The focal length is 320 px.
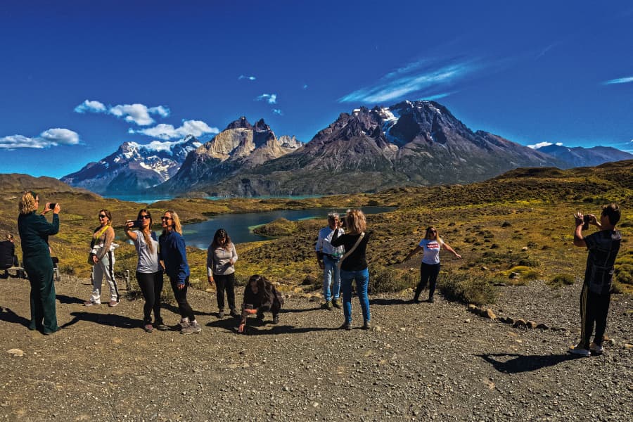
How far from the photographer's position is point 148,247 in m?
7.27

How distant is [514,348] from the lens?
6.81 meters

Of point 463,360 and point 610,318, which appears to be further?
point 610,318

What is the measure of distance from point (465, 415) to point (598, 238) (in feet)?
13.1

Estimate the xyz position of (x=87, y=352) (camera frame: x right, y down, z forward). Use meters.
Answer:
(-4.53, 2.80, 6.35)

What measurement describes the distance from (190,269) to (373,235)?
23.5 meters

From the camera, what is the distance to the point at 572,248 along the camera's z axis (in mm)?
19656

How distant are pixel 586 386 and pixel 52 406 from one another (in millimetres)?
8272

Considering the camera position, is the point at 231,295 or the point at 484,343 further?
the point at 231,295

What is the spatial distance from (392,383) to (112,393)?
4.61 meters

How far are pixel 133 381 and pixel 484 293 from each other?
31.6 feet

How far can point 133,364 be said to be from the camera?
6070 mm

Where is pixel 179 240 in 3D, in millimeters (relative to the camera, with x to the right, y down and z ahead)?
(-3159, 674, 7414)

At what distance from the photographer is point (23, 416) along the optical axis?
4422 mm

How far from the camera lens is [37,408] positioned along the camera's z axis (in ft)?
15.0

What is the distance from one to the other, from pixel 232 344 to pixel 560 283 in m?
11.6

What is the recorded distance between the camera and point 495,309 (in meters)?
9.46

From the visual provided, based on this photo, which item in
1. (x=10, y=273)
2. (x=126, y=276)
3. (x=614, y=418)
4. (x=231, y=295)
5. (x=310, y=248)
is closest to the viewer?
(x=614, y=418)

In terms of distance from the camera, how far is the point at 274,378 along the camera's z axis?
576 cm

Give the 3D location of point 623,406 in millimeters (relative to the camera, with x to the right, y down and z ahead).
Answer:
(4493, 2867, 4699)

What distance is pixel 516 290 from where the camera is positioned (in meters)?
11.5

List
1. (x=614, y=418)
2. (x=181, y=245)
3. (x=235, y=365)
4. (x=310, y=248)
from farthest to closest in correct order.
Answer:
1. (x=310, y=248)
2. (x=181, y=245)
3. (x=235, y=365)
4. (x=614, y=418)
